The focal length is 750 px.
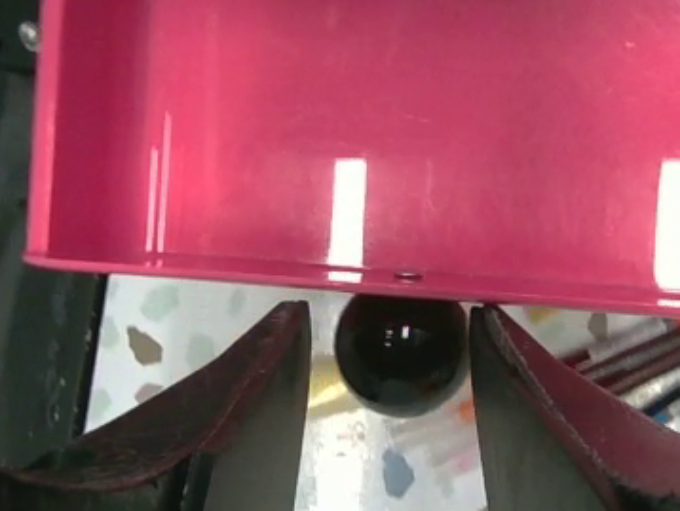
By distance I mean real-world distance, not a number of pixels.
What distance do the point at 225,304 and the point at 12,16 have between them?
6.77 inches

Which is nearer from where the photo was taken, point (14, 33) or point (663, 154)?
point (663, 154)

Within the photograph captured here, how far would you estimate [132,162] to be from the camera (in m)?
0.19

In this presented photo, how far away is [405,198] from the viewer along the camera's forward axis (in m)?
0.18

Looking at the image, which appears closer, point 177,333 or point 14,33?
point 177,333

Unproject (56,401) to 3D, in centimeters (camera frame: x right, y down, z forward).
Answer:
(-12.3, 6.3, 33.4)

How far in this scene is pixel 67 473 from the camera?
2.63 inches

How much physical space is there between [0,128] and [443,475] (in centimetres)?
25.2

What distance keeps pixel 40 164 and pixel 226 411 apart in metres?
0.10

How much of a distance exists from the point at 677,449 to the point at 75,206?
0.479ft

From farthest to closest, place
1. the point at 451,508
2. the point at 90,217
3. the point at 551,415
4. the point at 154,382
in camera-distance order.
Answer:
the point at 154,382 > the point at 451,508 > the point at 90,217 > the point at 551,415

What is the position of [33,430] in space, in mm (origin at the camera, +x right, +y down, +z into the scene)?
(-132, 76, 335)

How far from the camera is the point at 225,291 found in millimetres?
324

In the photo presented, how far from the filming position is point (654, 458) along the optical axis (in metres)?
0.07

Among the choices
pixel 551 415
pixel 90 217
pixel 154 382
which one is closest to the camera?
pixel 551 415

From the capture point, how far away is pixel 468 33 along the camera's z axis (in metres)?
0.17

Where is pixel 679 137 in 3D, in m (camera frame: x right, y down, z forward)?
(0.076, -0.026, 0.161)

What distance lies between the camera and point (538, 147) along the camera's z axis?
170 millimetres

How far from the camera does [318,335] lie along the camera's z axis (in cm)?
31.1

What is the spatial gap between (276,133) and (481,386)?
0.294ft

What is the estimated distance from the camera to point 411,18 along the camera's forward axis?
17.7 centimetres

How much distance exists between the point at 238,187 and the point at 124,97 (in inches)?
1.43

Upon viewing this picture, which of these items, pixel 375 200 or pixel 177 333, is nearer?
pixel 375 200
